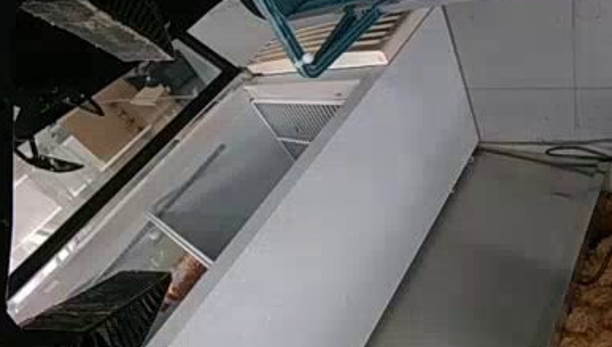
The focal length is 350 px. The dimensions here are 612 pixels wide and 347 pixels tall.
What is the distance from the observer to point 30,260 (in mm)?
790

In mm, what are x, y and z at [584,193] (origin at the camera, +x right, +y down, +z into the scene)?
(682, 48, 846)

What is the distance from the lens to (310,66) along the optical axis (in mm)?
304

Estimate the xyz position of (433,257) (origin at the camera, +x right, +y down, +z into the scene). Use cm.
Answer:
(32.9, 21.6, 90.0)

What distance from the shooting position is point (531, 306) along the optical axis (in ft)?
2.385

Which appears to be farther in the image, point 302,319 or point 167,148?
point 167,148

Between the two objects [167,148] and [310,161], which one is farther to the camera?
[167,148]

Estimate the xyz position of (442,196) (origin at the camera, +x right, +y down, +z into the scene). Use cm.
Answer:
(37.1, 6.2, 94.1)

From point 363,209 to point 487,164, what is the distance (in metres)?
0.546

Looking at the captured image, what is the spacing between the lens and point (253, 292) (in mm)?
545

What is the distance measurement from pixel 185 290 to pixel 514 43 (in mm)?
909

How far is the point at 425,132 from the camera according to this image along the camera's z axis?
0.826 m

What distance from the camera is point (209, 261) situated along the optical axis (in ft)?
2.201

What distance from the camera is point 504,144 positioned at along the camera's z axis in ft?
3.294

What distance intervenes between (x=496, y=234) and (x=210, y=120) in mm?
833

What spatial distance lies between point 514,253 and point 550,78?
41.4 centimetres

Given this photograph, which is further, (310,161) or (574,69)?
(574,69)

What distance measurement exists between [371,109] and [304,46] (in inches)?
13.37

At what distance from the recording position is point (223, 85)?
3.358 ft

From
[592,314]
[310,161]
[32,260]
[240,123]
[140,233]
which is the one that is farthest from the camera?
[240,123]

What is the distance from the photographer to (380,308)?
0.809 metres

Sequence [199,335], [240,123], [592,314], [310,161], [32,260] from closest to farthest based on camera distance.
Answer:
1. [199,335]
2. [310,161]
3. [592,314]
4. [32,260]
5. [240,123]

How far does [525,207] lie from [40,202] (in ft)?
3.978
